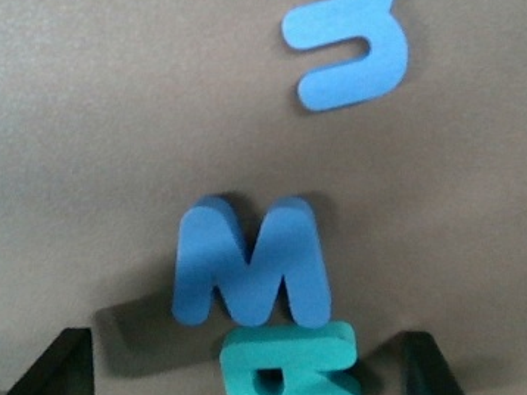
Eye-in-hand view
Q1. Point to the teal letter, then give the depth in centimetres.
A1. (292,373), 14.0 centimetres

